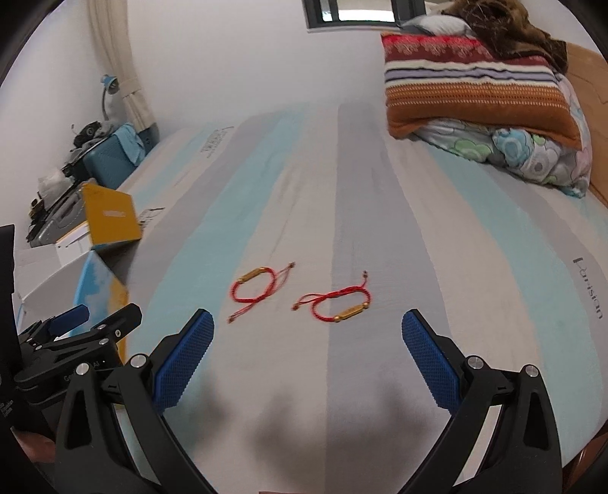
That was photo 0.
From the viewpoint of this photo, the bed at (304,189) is 0.512 m away.
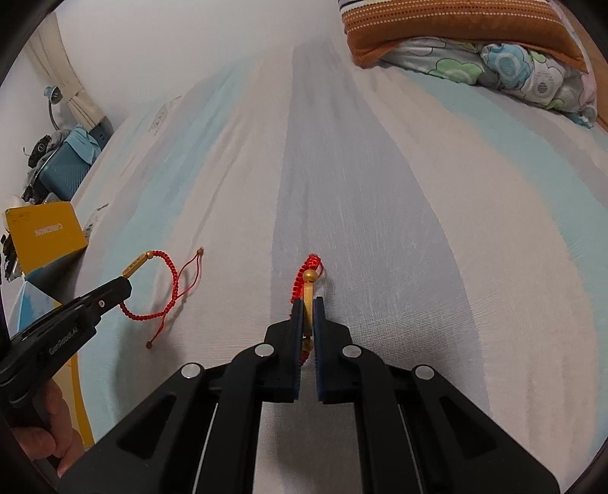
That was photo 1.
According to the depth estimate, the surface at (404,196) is 0.208 m from the camera.
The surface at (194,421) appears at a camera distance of 0.045 m.
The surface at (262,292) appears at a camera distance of 0.184 m.
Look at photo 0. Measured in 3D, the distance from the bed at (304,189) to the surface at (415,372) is 0.421 m.
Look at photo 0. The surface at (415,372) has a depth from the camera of 0.211 m.
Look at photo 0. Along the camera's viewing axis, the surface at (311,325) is 0.271 m out.
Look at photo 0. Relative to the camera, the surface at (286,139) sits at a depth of 0.759 m.
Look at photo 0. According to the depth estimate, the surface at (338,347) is 0.247 m from the camera.
